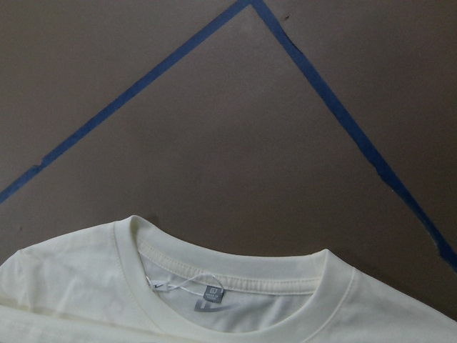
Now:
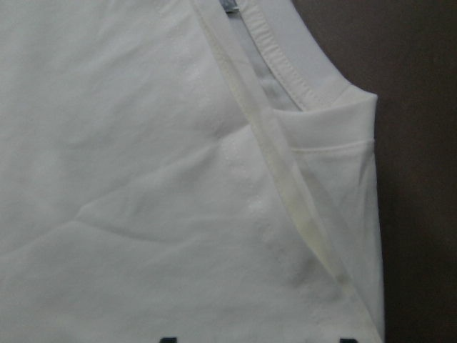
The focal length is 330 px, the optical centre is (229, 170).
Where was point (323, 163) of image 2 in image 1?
out of view
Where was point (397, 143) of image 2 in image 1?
out of view
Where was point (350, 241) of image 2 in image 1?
out of view
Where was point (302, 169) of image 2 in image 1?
out of view
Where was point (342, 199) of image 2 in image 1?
out of view
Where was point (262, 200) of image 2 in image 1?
out of view
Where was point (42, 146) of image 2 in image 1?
out of view
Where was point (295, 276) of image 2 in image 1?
out of view
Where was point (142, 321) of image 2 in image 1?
out of view
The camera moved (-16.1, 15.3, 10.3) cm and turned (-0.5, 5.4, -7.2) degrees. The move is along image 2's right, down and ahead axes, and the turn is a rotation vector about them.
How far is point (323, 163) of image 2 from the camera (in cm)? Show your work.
Match in image 1: out of view, so can't triangulate
Estimated depth ≈ 17.0 cm
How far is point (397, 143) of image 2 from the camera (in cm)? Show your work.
Match in image 1: out of view, so can't triangulate
Estimated depth ≈ 16.6 cm
